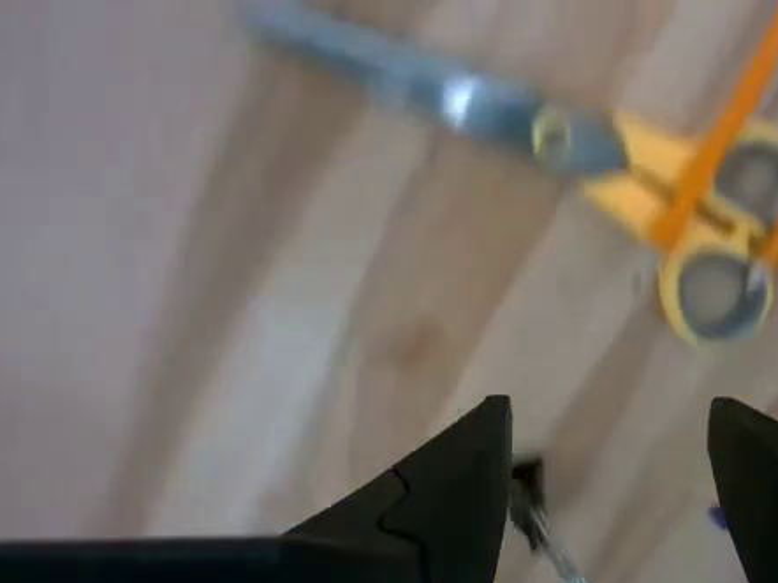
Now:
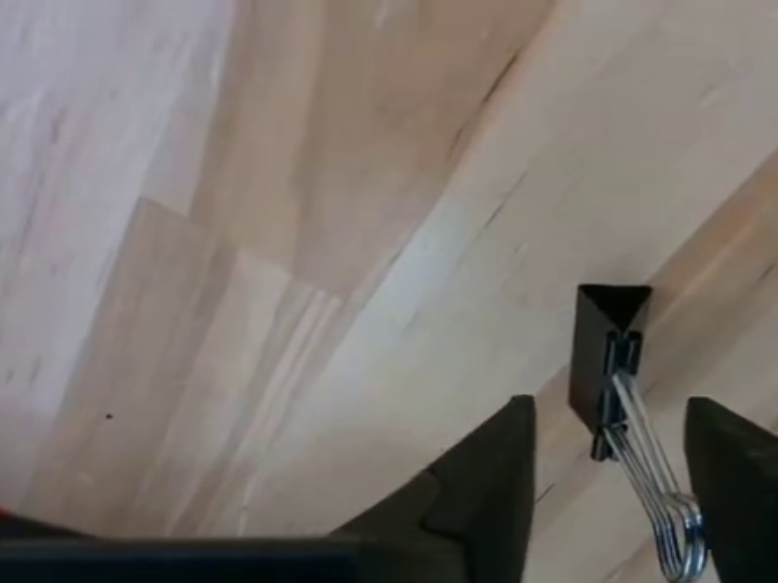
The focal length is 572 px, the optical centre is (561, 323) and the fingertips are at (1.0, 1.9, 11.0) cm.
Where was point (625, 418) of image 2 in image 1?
[539, 529]
